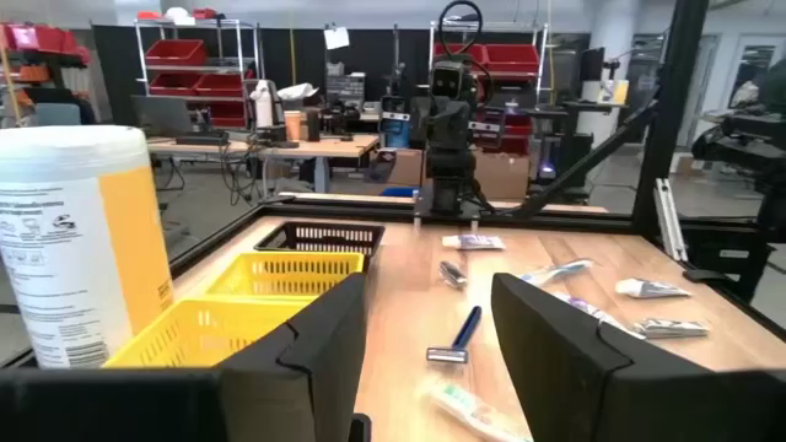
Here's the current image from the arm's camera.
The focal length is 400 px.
Quick one: lateral offset from the jaws to the yellow bin at [268, 275] (centimeters)? Answer in a sentence. The lateral shift required before the jaws line up with the yellow bin at [268, 275] is 16.9 cm to the left.
How far must the end effector move forward until its tips are level with the yellow bin at [268, 275] (centimeters)? Answer in a sentence. The yellow bin at [268, 275] lies ahead of the gripper tips, along the gripper axis, by 34.0 cm.
